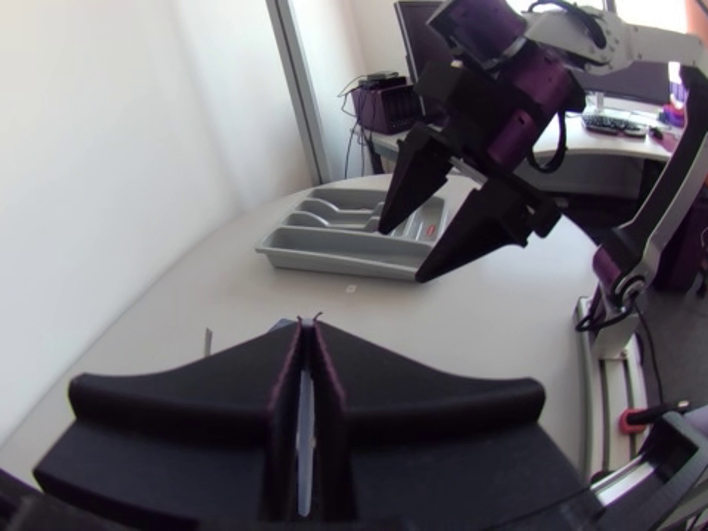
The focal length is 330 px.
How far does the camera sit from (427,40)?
3.288 ft

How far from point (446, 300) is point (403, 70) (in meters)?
1.807

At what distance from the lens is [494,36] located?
7.18 inches

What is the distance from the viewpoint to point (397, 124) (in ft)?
4.319

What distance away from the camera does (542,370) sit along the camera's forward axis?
39.3cm

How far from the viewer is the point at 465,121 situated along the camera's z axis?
0.656ft

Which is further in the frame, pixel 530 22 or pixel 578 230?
pixel 578 230

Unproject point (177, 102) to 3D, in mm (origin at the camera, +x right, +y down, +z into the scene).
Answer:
(-462, -436, 726)

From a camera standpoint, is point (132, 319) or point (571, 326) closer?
point (571, 326)

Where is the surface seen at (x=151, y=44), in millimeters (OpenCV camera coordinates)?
(-501, -563, 598)

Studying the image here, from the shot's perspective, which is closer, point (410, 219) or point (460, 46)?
point (460, 46)

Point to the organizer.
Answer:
[335,255]

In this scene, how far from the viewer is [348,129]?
1.644 meters

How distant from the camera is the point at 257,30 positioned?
0.962 meters

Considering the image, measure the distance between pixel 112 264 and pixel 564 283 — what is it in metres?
0.924

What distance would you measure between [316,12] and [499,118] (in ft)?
5.347

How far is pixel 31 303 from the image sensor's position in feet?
1.404

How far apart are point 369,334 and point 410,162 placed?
31.7 cm
